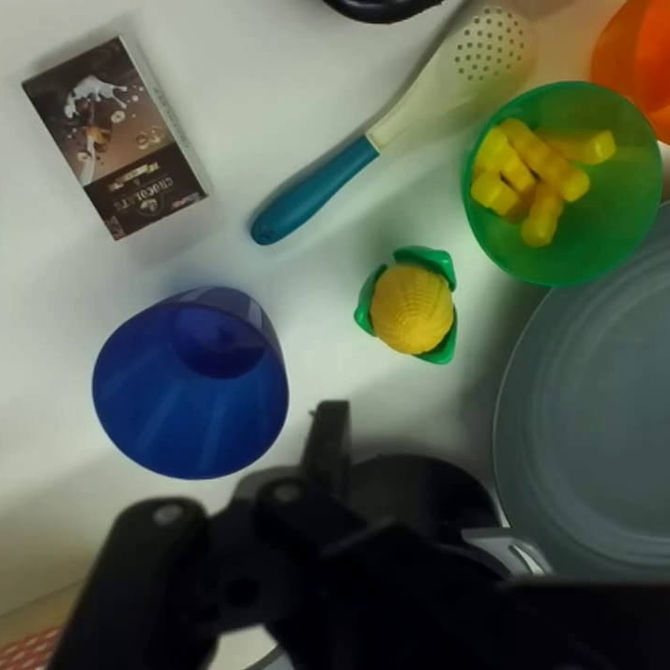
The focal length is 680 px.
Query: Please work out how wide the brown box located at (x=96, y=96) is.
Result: 2.0 inches
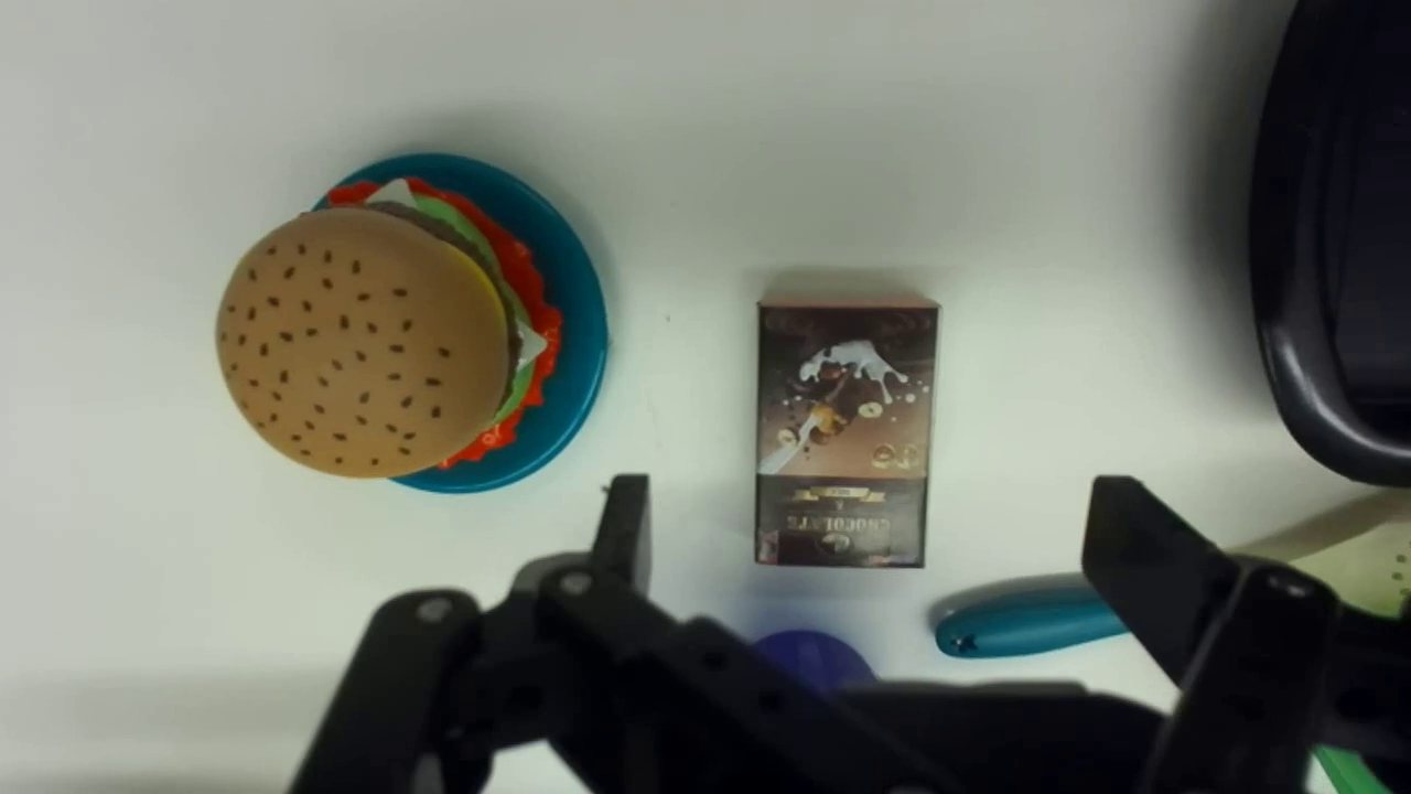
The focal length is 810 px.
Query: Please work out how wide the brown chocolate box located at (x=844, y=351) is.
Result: 1.9 inches
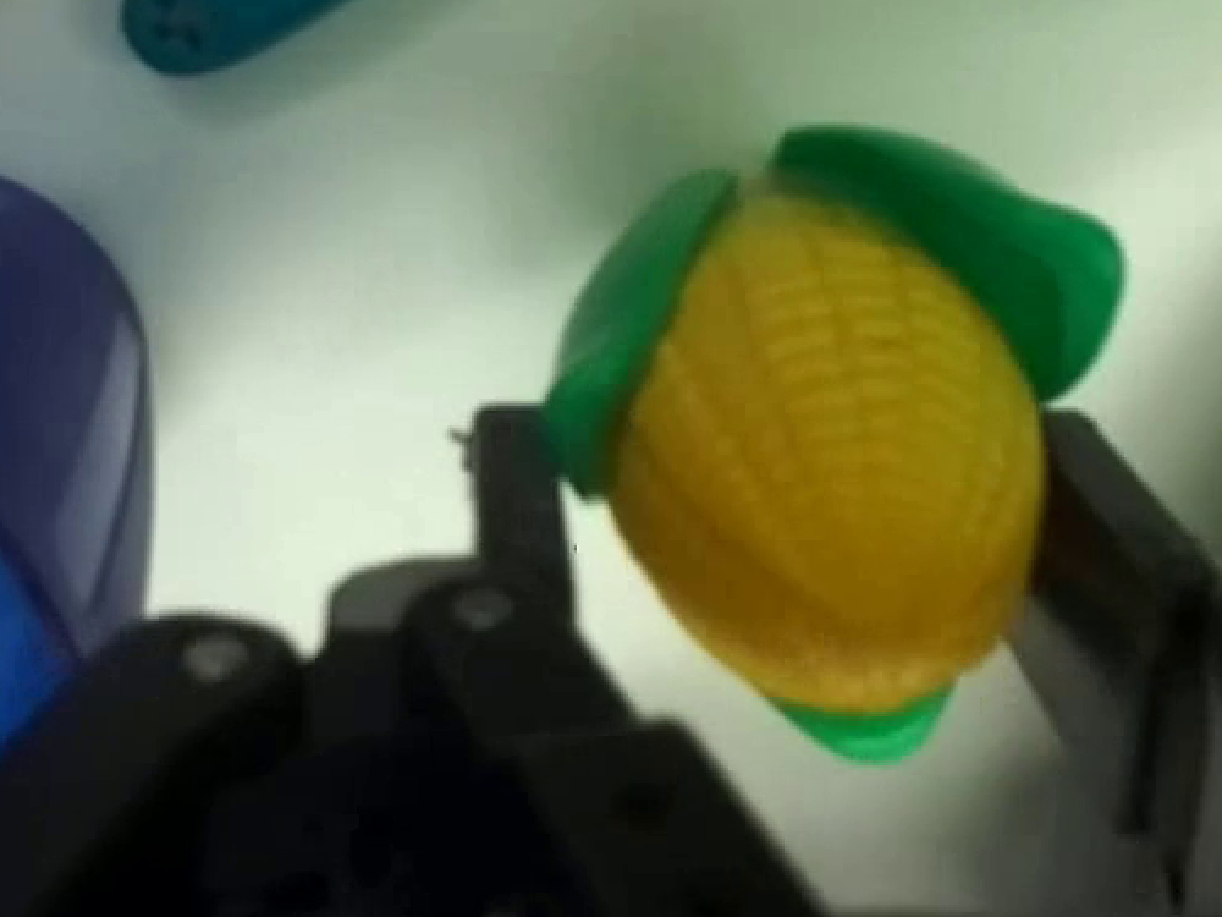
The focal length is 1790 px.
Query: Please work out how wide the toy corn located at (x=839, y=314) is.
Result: 1.8 inches
